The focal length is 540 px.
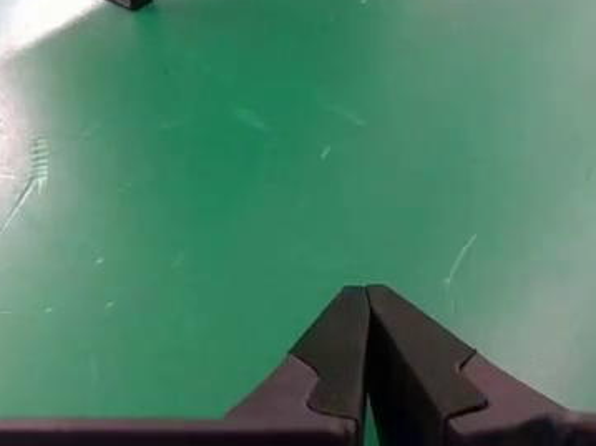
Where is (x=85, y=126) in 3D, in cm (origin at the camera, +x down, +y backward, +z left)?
(-2.9, -16.4, 6.4)

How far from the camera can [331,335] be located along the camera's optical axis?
79 millimetres

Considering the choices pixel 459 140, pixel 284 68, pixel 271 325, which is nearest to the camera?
pixel 271 325

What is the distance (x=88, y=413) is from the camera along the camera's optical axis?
0.357ft

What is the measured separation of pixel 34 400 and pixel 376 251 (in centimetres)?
8.0

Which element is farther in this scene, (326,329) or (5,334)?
(5,334)

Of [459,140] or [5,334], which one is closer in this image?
[5,334]

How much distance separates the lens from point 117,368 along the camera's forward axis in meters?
0.115

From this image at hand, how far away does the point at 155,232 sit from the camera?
0.449ft

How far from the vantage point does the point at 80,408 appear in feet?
0.360

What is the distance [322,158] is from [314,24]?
6.7 centimetres

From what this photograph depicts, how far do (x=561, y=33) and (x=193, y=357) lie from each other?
0.525 ft

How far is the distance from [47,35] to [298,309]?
0.145m

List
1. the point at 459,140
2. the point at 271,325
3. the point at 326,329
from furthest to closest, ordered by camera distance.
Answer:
the point at 459,140 → the point at 271,325 → the point at 326,329

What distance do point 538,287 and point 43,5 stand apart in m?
0.200

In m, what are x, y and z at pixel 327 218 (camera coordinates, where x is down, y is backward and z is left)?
(-0.001, -0.137, -0.008)

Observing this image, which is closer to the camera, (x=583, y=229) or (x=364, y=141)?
(x=583, y=229)

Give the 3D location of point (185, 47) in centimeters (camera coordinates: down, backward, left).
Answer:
(-6.1, -18.6, 3.9)

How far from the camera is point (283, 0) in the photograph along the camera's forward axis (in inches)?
7.91

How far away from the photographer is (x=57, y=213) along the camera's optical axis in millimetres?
144

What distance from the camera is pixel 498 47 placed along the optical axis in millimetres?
176

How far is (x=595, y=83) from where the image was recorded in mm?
163

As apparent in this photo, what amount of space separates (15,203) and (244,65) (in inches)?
3.19
